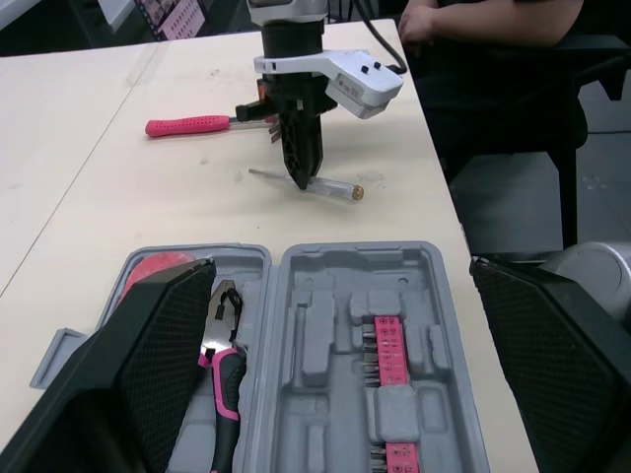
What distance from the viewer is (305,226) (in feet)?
1.089

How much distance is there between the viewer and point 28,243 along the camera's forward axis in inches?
14.56

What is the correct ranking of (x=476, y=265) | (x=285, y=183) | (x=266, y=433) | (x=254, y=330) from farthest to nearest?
(x=285, y=183) > (x=254, y=330) > (x=266, y=433) > (x=476, y=265)

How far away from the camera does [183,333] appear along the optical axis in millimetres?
79

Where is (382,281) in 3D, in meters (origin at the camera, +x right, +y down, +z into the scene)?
(0.046, 0.034, 0.280)

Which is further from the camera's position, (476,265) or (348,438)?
(348,438)

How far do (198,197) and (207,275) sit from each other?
0.981 feet

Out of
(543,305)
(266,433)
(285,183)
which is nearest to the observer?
(543,305)

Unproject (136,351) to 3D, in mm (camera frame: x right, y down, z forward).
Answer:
(-28, 18, 60)

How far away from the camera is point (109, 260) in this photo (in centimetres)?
33.9

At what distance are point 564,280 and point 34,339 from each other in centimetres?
35.3

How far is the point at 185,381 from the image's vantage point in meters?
0.081

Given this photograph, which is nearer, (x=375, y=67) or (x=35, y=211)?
(x=375, y=67)

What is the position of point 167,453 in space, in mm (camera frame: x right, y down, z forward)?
(-28, 41, 72)

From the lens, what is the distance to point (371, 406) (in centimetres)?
21.9

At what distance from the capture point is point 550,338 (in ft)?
0.226

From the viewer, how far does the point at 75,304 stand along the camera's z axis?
0.312 meters

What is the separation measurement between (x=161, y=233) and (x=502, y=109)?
734mm

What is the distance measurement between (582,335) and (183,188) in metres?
0.377

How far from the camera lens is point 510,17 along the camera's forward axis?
0.700 meters

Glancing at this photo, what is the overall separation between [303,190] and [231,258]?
0.329 ft

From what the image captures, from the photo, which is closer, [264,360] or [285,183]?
[264,360]

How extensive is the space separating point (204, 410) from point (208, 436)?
0.049 feet
